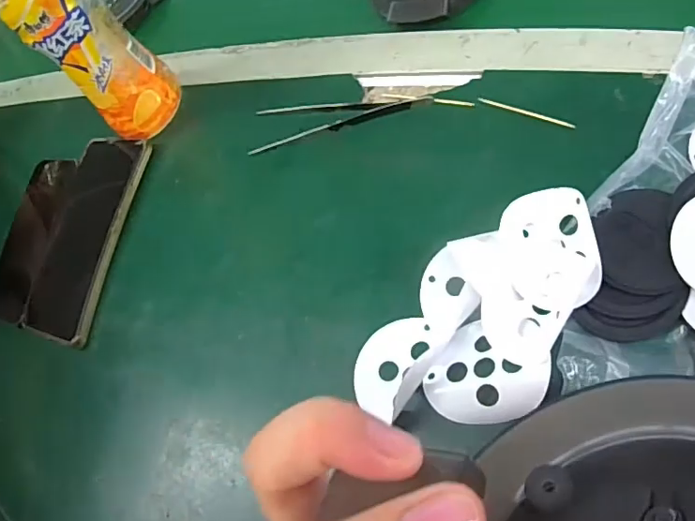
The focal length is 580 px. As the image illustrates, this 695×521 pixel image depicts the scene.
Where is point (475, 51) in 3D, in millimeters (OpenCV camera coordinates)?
(81, -137, 355)

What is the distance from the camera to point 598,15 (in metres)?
0.573

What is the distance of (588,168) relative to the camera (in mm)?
293

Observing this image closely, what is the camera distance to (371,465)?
0.096m

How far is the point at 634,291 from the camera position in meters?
0.251

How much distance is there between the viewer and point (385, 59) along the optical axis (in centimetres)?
38.2

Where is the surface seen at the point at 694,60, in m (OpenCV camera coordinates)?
(0.164, -0.095, 0.228)

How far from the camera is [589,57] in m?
0.323

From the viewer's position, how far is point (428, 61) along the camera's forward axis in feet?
1.206

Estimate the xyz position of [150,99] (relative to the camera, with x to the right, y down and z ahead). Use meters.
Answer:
(-0.154, -0.115, 0.411)

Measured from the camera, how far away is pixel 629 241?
0.262m

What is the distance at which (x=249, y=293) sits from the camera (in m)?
0.339

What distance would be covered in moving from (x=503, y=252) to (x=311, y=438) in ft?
0.653
